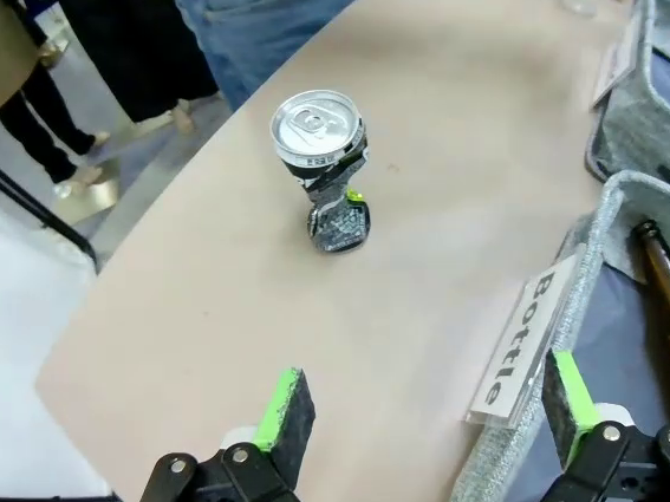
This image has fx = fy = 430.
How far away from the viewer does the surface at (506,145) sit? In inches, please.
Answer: 14.6 inches
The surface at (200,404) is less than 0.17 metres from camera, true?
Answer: no
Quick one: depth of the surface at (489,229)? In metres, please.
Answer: 0.339 metres
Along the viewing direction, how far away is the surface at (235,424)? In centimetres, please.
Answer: 30.7 centimetres
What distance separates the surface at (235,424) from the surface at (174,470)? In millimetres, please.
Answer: 234 millimetres
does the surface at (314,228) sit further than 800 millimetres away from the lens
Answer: no
